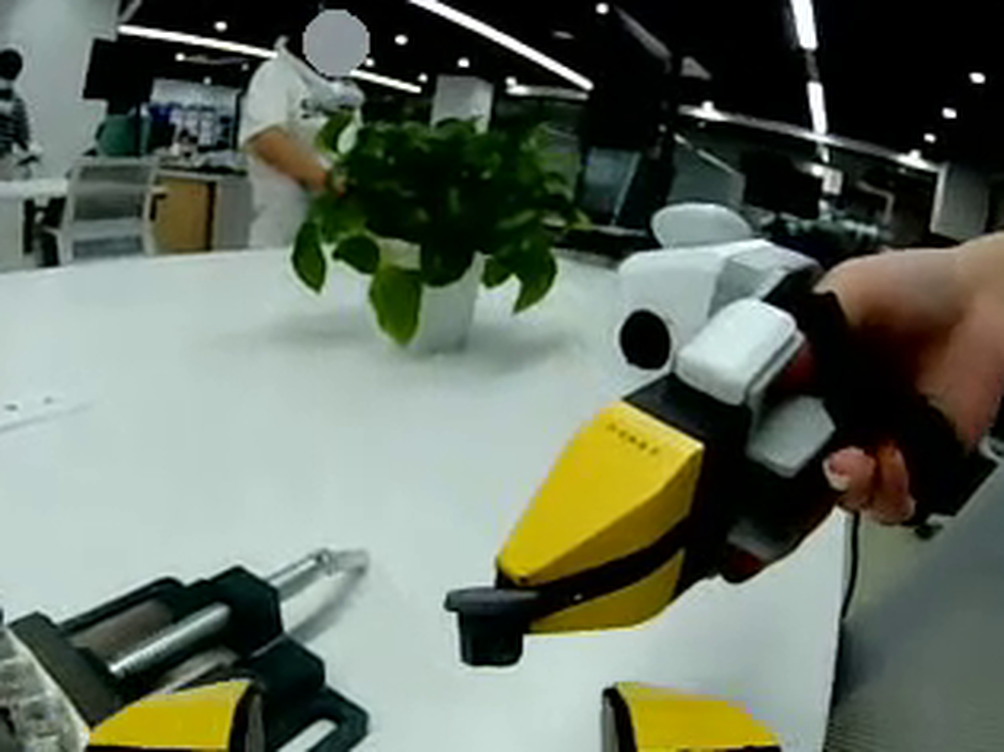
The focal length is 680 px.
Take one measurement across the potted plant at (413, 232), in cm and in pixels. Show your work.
Actual size ≈ 28.8 cm
Edges: (306, 222), (554, 247)
Apparent size = √((554 - 306)² + (247 - 222)²) = 249 px
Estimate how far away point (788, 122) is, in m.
4.916
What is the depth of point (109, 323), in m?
0.760
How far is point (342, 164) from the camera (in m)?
0.759
